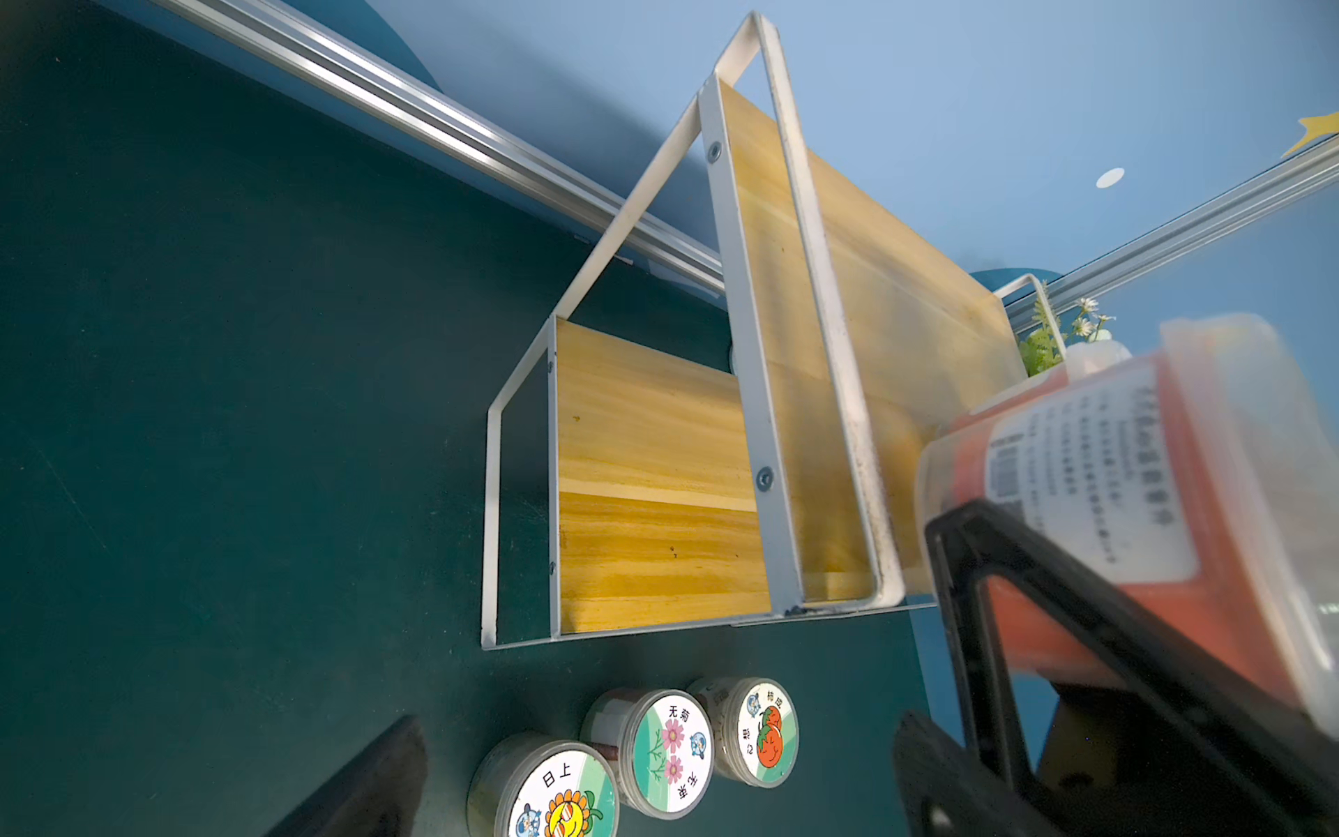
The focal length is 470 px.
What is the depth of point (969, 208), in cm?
56.2
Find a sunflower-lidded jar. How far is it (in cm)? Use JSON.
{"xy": [541, 789], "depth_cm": 29.9}
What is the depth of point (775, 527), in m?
0.142
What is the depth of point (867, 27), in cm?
39.2
